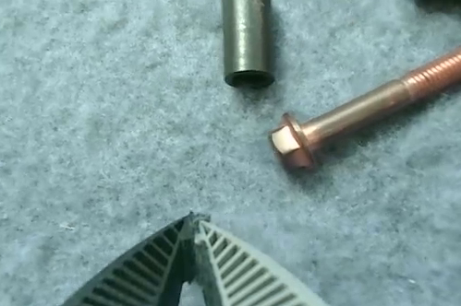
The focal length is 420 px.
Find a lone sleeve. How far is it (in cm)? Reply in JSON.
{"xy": [247, 31], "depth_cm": 13.9}
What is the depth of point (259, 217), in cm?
14.3
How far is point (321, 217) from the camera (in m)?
0.139
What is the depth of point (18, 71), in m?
0.174
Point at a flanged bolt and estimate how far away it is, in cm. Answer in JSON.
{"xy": [381, 105], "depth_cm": 13.2}
